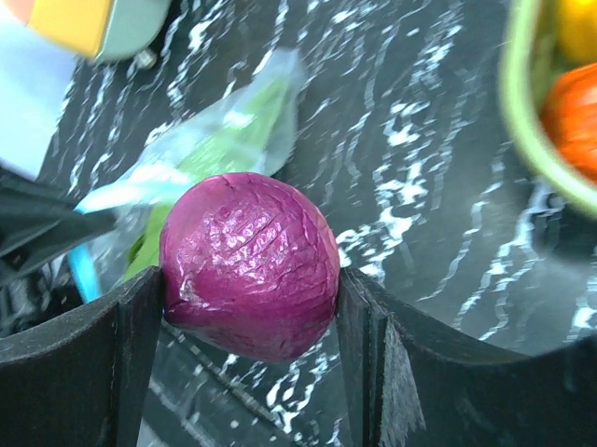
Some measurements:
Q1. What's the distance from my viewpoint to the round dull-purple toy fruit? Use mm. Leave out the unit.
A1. 127

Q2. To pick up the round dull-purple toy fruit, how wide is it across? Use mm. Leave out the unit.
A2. 61

